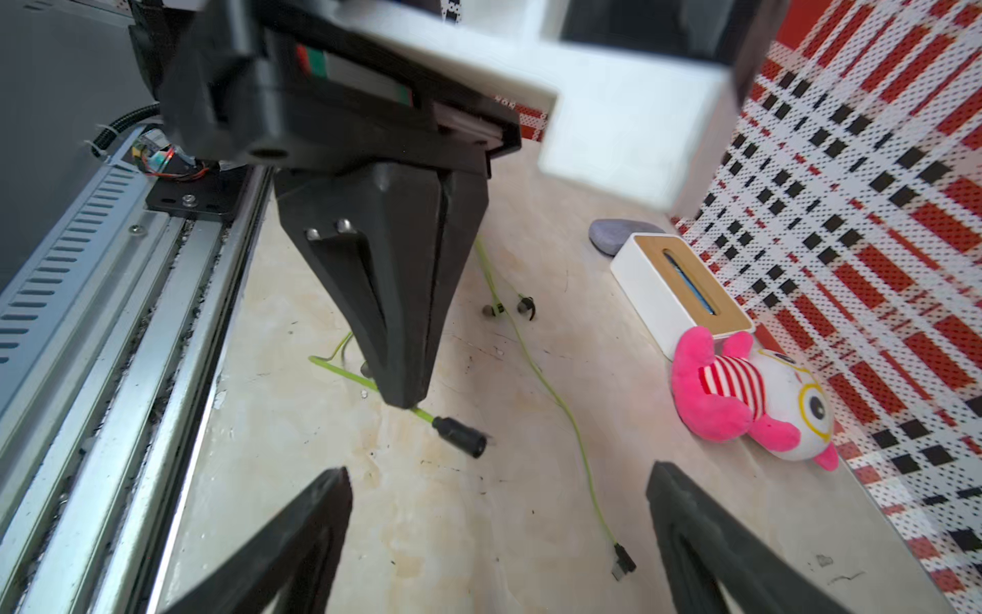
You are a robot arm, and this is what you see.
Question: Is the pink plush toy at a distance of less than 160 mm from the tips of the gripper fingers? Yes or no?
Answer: No.

